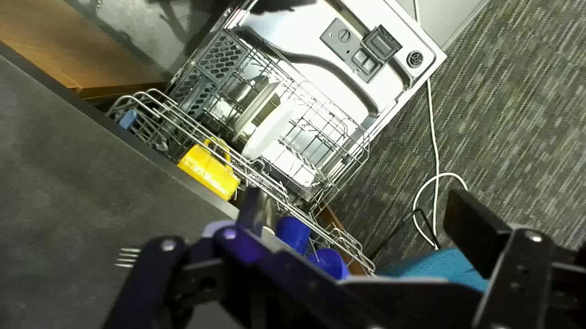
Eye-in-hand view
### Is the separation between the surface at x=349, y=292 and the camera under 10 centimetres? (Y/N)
Y.

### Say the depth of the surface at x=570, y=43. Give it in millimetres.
About 1284 millimetres from the camera.

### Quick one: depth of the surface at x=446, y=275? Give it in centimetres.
Roughly 84.6 centimetres from the viewpoint.

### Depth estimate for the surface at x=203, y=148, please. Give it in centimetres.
57.4 centimetres or so.

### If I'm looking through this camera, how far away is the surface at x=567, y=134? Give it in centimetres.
The camera is 137.3 centimetres from the surface at x=567, y=134.

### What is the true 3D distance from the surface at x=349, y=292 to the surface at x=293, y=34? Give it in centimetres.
Estimated: 96.6 centimetres.

